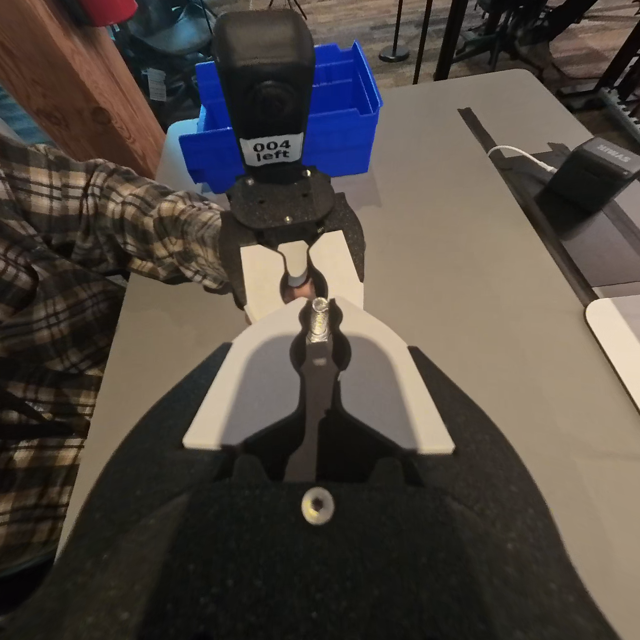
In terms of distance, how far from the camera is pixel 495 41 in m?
1.794

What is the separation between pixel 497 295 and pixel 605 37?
339.5cm

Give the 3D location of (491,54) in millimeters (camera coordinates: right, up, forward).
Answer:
(1163, 1797, 1817)

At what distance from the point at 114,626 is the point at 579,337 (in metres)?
0.412

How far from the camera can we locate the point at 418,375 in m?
0.083

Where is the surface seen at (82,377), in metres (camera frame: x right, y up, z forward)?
(-0.296, -0.072, 0.335)

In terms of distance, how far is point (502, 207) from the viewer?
0.394 m

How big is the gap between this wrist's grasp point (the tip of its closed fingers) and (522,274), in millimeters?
327

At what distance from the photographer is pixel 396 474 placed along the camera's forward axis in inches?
2.26

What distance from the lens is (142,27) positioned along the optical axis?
5.496 ft

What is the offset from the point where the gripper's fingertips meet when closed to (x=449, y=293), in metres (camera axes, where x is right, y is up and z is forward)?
(0.163, 0.024, 0.195)

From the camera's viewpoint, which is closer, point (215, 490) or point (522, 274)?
point (215, 490)

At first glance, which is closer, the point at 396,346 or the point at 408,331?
the point at 396,346

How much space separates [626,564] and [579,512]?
4.0 cm

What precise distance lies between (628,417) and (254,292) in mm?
369

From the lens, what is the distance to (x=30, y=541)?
0.260 meters

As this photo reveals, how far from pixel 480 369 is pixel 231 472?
0.995 ft

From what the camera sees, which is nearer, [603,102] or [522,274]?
[522,274]

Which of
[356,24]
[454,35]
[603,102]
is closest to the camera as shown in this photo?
[454,35]

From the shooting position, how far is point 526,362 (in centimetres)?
29.2

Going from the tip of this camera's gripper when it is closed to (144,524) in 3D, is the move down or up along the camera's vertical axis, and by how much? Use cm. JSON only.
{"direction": "down", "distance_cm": 4.5}

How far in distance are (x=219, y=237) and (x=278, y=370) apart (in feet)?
0.425

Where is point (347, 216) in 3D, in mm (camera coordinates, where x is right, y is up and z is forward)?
(19, 72, 188)

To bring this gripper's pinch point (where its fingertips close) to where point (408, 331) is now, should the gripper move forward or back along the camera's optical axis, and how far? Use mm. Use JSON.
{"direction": "forward", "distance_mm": 176}

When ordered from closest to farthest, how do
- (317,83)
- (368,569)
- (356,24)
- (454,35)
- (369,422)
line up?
(368,569)
(369,422)
(317,83)
(454,35)
(356,24)

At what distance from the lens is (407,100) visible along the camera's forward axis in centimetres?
54.3

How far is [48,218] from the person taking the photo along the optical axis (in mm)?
318
